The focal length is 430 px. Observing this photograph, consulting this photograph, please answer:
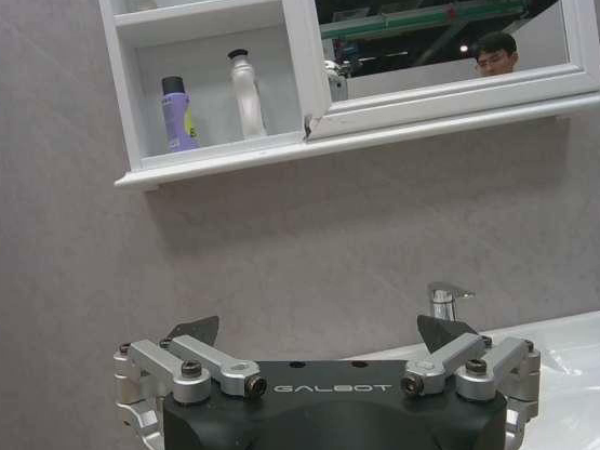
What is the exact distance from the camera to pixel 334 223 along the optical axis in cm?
76.5

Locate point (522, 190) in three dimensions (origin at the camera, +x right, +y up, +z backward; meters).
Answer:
(0.407, 0.062, -0.778)

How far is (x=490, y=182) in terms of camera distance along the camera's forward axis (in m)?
0.774

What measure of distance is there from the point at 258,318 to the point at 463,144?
19.08 inches

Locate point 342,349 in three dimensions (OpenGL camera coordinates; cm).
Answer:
(7.7, -22.9, -77.8)

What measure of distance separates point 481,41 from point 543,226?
35.0 centimetres

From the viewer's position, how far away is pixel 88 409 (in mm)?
768

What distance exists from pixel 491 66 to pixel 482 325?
0.439 metres

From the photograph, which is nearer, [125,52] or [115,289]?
[125,52]

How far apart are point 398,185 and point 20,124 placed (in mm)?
679

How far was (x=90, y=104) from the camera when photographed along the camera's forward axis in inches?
29.26

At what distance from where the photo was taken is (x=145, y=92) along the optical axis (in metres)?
0.740

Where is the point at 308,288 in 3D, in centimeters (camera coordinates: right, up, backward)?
(1.6, -11.4, -77.0)

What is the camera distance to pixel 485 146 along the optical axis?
77.0 cm

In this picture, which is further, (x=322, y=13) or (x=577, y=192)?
(x=577, y=192)

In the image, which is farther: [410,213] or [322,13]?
[410,213]

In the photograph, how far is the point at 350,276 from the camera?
772mm

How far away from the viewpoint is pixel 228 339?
30.27 inches

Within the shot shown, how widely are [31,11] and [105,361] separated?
62.7cm

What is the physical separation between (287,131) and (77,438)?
0.678 metres

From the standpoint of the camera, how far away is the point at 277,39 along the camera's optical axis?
0.749 meters
